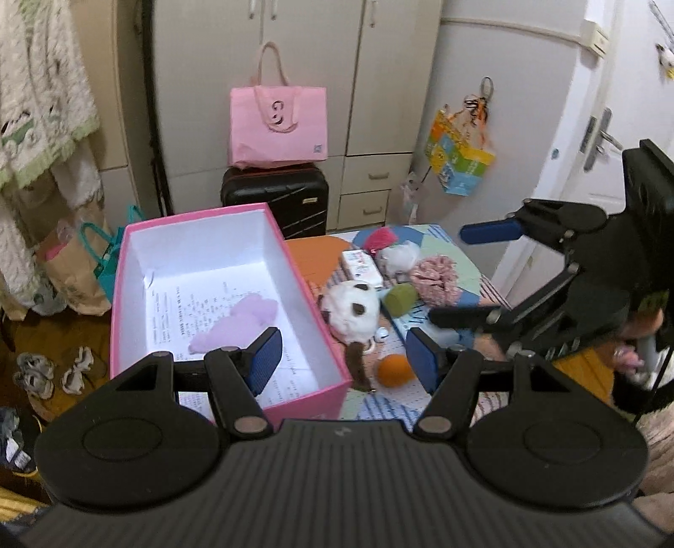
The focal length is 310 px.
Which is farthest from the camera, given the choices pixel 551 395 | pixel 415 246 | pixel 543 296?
pixel 415 246

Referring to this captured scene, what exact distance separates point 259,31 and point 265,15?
0.200 feet

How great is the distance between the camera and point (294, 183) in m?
0.987

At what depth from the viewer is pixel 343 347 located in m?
0.394

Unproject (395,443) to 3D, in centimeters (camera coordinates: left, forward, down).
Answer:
(-1.0, 5.2, 3.5)

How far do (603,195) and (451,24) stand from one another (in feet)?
2.932

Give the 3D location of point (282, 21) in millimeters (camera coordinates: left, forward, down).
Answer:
(189, 787, -764)

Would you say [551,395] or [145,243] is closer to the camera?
[551,395]

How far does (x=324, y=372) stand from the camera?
30.7cm

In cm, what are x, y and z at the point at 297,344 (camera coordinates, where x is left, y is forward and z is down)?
(5.4, 37.9, 10.6)

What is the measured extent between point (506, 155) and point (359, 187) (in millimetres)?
675

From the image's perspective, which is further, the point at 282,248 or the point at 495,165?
the point at 495,165

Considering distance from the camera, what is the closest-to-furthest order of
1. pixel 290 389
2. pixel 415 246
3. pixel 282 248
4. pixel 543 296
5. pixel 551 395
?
pixel 551 395 → pixel 543 296 → pixel 290 389 → pixel 282 248 → pixel 415 246

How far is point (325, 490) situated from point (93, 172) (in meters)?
1.305

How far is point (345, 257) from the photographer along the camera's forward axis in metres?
0.498

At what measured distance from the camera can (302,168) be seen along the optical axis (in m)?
1.038

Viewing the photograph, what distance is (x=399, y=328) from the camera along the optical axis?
41.4 cm

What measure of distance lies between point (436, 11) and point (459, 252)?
3.392ft

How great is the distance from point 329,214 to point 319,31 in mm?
787

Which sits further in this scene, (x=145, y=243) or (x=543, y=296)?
(x=145, y=243)

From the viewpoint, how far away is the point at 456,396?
0.070 m

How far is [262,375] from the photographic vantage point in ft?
0.370

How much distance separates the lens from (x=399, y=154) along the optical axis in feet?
4.389
